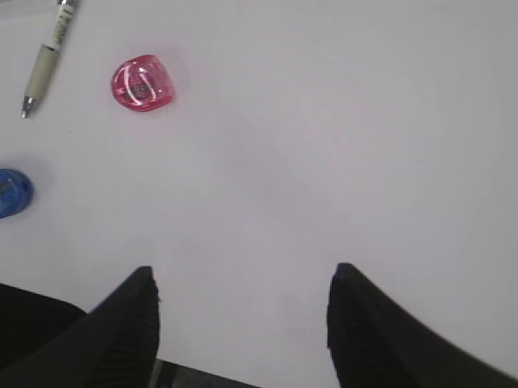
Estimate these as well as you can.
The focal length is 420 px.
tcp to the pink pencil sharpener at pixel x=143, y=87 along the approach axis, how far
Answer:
The gripper's remaining advance to be level with the pink pencil sharpener at pixel x=143, y=87 is 8.2 in.
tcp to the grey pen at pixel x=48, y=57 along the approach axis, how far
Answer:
The gripper's remaining advance to be level with the grey pen at pixel x=48, y=57 is 8.7 in.
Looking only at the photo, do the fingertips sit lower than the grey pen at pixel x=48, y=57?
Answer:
Yes.
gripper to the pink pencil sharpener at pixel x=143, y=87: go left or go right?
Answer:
In the photo, the pink pencil sharpener at pixel x=143, y=87 is found to the left of the gripper.
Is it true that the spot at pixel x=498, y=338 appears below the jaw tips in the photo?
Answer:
Yes.
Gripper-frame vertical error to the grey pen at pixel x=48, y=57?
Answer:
The up/down move of the end effector in its own frame that lines it up with the grey pen at pixel x=48, y=57 is 1.3 in up.
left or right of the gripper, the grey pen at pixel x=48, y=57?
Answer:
In the photo, the grey pen at pixel x=48, y=57 is found to the left of the gripper.
